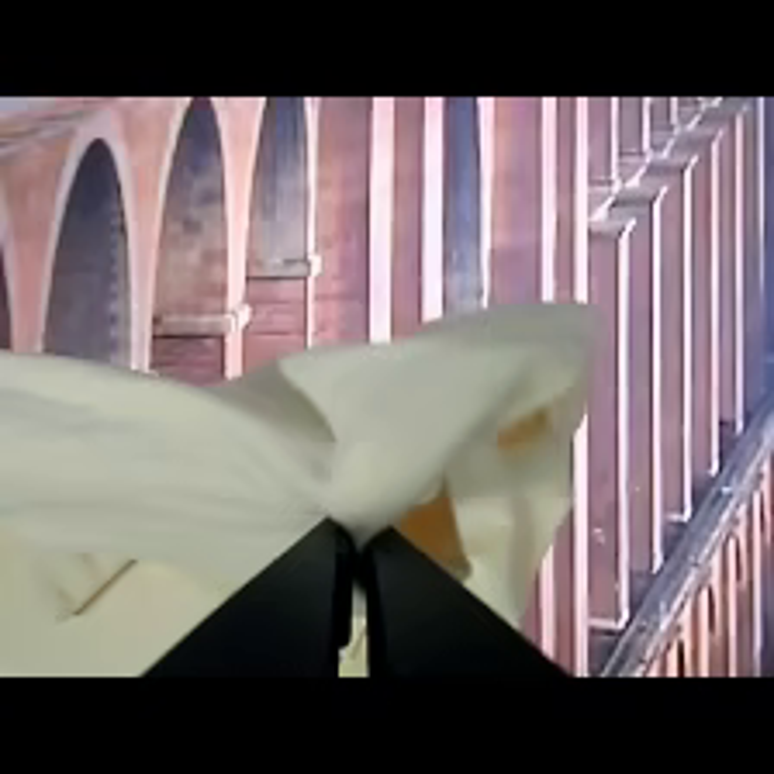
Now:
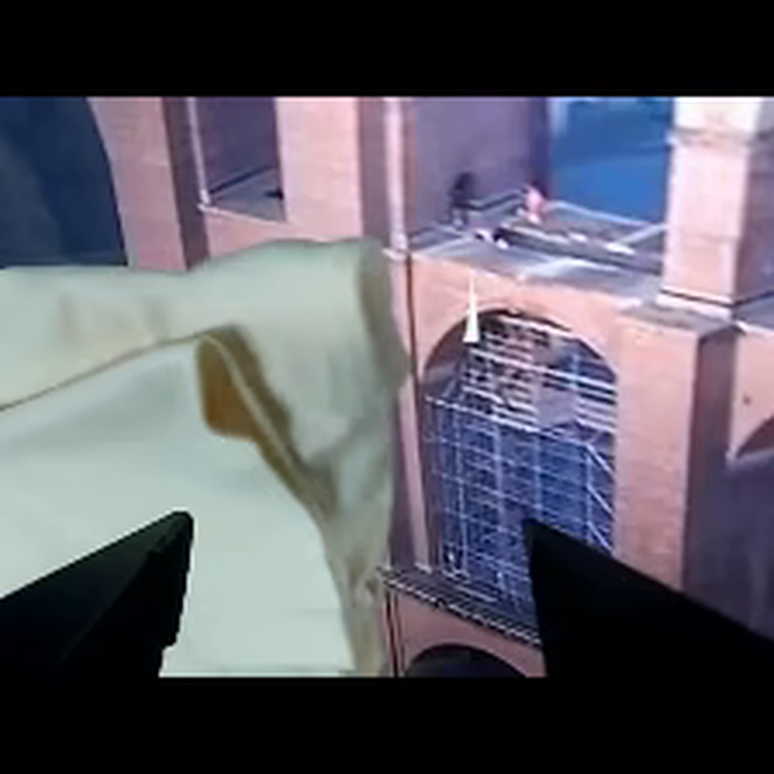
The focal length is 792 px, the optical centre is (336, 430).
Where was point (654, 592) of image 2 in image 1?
on the gripper
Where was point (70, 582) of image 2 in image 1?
on the gripper
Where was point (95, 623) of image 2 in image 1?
on the gripper
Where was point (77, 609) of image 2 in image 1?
on the gripper
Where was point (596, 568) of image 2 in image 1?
on the gripper
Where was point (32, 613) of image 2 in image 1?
on the gripper
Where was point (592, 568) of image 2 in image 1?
on the gripper
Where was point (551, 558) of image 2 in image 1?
on the gripper
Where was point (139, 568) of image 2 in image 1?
on the gripper
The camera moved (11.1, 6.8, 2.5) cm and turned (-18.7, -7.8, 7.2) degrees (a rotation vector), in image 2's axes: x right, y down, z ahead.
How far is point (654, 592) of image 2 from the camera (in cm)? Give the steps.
Match in image 1: it moves with the camera, so can't triangulate
Depth by eye: about 12.7 cm
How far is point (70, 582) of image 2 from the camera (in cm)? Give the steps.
Match in image 1: it moves with the camera, so can't triangulate
Depth by eye: about 12.6 cm
